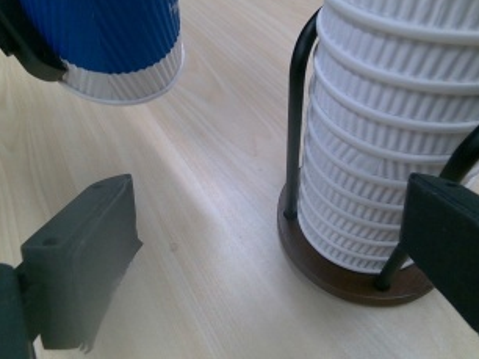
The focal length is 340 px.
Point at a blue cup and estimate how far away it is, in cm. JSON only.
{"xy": [107, 24], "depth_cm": 13.3}
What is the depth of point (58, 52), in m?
0.150
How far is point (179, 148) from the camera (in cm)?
27.8
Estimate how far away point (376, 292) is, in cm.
18.0
